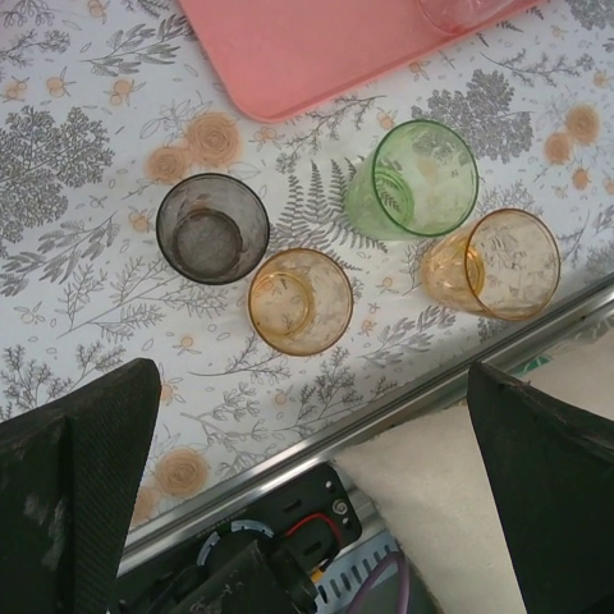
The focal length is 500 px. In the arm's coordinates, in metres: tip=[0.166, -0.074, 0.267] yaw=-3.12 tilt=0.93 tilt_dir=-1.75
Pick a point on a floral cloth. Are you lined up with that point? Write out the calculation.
Floral cloth: pixel (58, 114)
Going straight down, the gripper lands at: (232, 342)
Offset right in the picture: about -0.132 m
Offset up in the picture: about 0.173 m
Picture right, in the arm's axes = (cos(yaw), sin(yaw)) = (cos(-3.12), sin(-3.12)) = (-1.000, -0.022)
Picture up, in the arm's axes = (-sin(yaw), cos(yaw)) = (0.022, -1.000)
Move = offset right * picture right + offset up * picture up = -0.132 * (-1.000, -0.022) + 0.173 * (0.022, -1.000) = (0.136, -0.170) m
Goal = tip + move = (0.166, -0.074) + (0.136, -0.170) = (0.302, -0.244) m
Length of the move = sqrt(0.136^2 + (-0.170)^2) = 0.218 m
Lined up (within 0.02 m)? 0.218 >= 0.02, so no
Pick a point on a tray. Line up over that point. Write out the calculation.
Tray: pixel (284, 56)
Going straight down, the gripper lands at: (232, 342)
Offset right in the picture: about 0.041 m
Offset up in the picture: about 0.238 m
Picture right, in the arm's axes = (cos(yaw), sin(yaw)) = (cos(-3.12), sin(-3.12)) = (-1.000, -0.022)
Picture up, in the arm's axes = (-sin(yaw), cos(yaw)) = (0.022, -1.000)
Move = offset right * picture right + offset up * picture up = 0.041 * (-1.000, -0.022) + 0.238 * (0.022, -1.000) = (-0.036, -0.239) m
Goal = tip + move = (0.166, -0.074) + (-0.036, -0.239) = (0.130, -0.313) m
Length of the move = sqrt((-0.036)^2 + (-0.239)^2) = 0.242 m
Lined up before the move (within 0.02 m)? 0.242 >= 0.02, so no
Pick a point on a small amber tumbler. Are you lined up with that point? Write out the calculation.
Small amber tumbler: pixel (495, 269)
Going straight down, the gripper lands at: (232, 342)
Offset right in the picture: about 0.242 m
Offset up in the picture: about 0.066 m
Picture right, in the arm's axes = (cos(yaw), sin(yaw)) = (cos(-3.12), sin(-3.12)) = (-1.000, -0.022)
Picture up, in the arm's axes = (-sin(yaw), cos(yaw)) = (0.022, -1.000)
Move = offset right * picture right + offset up * picture up = 0.242 * (-1.000, -0.022) + 0.066 * (0.022, -1.000) = (-0.241, -0.071) m
Goal = tip + move = (0.166, -0.074) + (-0.241, -0.071) = (-0.075, -0.145) m
Length of the move = sqrt((-0.241)^2 + (-0.071)^2) = 0.251 m
Lined up (within 0.02 m)? 0.251 >= 0.02, so no
